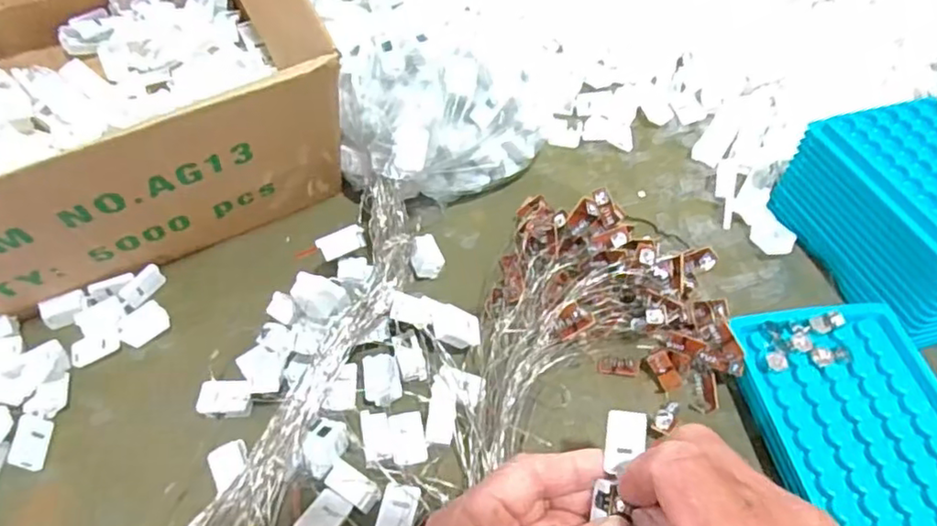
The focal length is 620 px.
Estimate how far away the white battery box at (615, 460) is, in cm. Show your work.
Edges: (629, 410), (608, 517)
Actual size ≈ 4.7 cm
Size in the image = √((629 - 608)² + (517 - 410)²) = 109 px
Distance = focal length × actual size / size in the image = 620 × 4.7 / 109 = 26.7 cm
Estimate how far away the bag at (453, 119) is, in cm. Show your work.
Edges: (341, 119), (539, 119)
Actual size ≈ 13.4 cm
Size in the image = 539 - 341 = 198 px
Distance = focal length × actual size / size in the image = 620 × 13.4 / 198 = 42.0 cm
